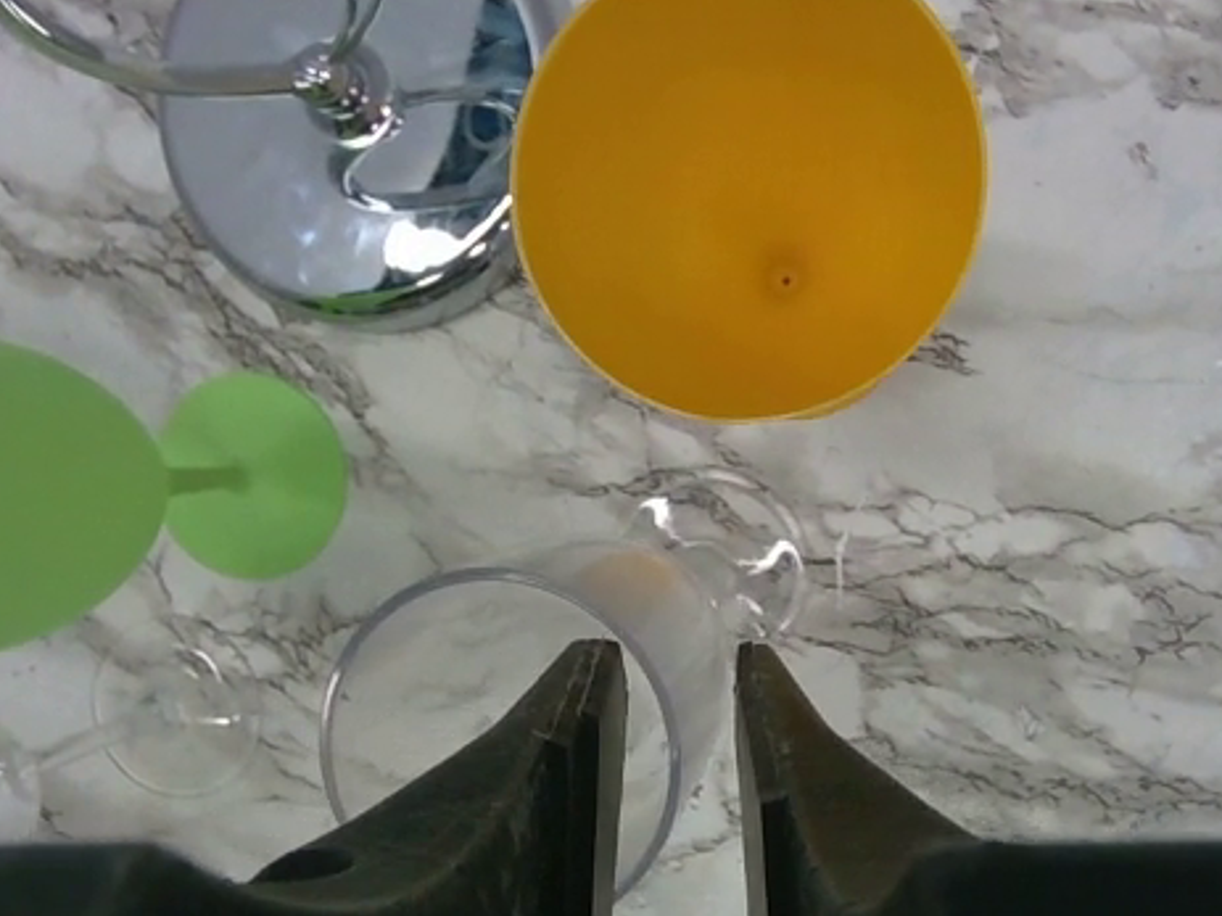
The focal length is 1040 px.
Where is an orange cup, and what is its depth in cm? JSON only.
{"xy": [750, 143], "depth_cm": 22.1}
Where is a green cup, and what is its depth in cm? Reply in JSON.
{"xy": [17, 492], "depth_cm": 21.9}
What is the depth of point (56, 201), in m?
0.373
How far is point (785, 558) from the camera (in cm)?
34.7
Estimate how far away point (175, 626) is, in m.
0.381
